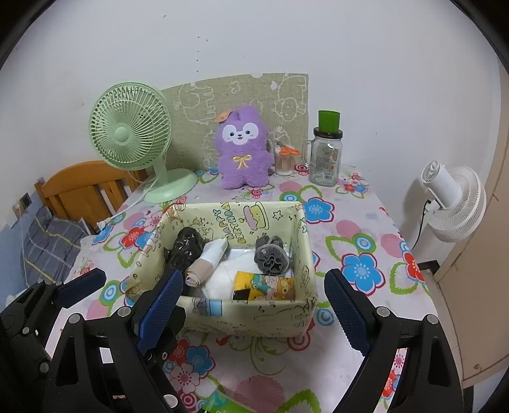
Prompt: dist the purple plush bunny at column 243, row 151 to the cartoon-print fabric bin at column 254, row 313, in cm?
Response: 38.5 centimetres.

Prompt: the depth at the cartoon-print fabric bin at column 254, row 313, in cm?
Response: 15.2 centimetres.

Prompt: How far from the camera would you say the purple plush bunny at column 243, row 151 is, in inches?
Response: 17.8 inches.

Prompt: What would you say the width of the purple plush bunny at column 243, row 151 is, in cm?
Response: 12.4 centimetres.

